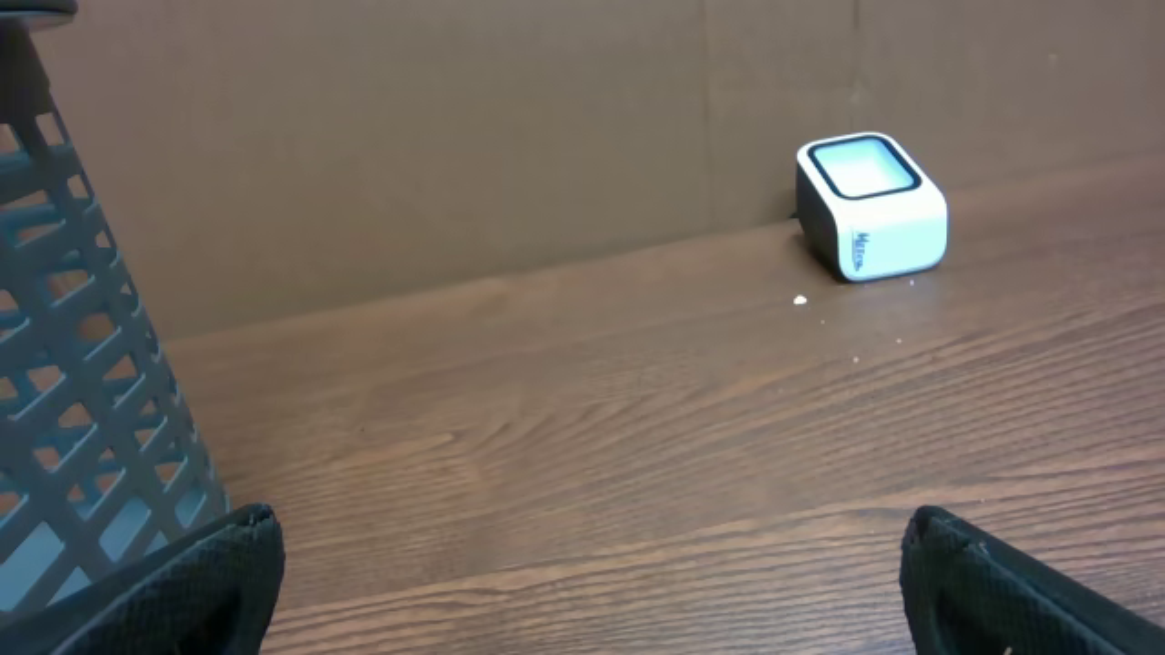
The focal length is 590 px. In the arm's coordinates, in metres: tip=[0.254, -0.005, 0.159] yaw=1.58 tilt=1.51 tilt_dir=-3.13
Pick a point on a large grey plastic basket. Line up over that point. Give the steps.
Large grey plastic basket: pixel (82, 419)
Where the gripper would land: below the picture
Offset right in the picture ≈ -0.203 m
Offset up in the picture ≈ 0.117 m
Picture right, in the arm's axes = (cos(yaw), sin(yaw)) = (cos(1.58), sin(1.58)) = (-0.009, 1.000)
Picture up, in the arm's axes = (-sin(yaw), cos(yaw)) = (-1.000, -0.009)
Move = offset right · picture right + offset up · picture up = -0.203 · (-0.009, 1.000) + 0.117 · (-1.000, -0.009) = (-0.115, -0.204) m
New position = tip + move = (0.254, -0.005) + (-0.115, -0.204) = (0.139, -0.209) m
Length of the move = √((-0.115)² + (-0.204)²) = 0.234 m
Lined up already (within 0.02 m)? 0.234 ≥ 0.02, so no
